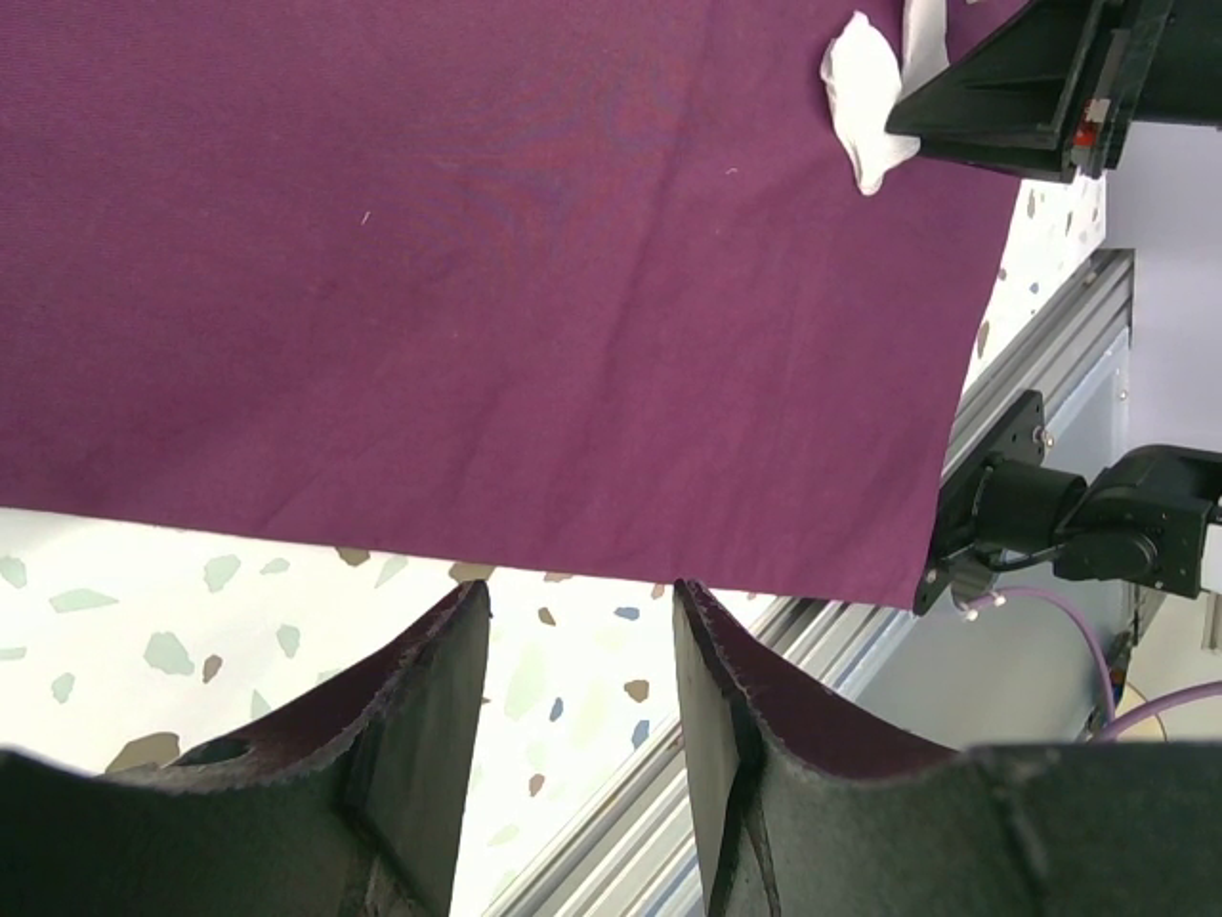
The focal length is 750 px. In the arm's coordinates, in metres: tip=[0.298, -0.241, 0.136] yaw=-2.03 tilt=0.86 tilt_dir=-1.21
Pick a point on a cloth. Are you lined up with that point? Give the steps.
Cloth: at (531, 285)
Going straight down, the gripper lands at: (359, 464)
Gap right in the picture ≈ 0.066 m
Gap up in the picture ≈ 0.056 m
Picture right, in the arm's axes = (cos(yaw), sin(yaw)) = (cos(-2.03), sin(-2.03)) = (-0.443, -0.896)
Picture up, in the arm's axes = (-sin(yaw), cos(yaw)) = (0.896, -0.443)
Move = gap right × picture right + gap up × picture up = 0.066 × (-0.443, -0.896) + 0.056 × (0.896, -0.443) = (0.021, -0.084) m
Goal = tip + move = (0.298, -0.241) + (0.021, -0.084) = (0.319, -0.325) m
Distance to move = √(0.021² + (-0.084)²) = 0.087 m
Lined up (within 0.02 m)? 0.087 ≥ 0.02, so no
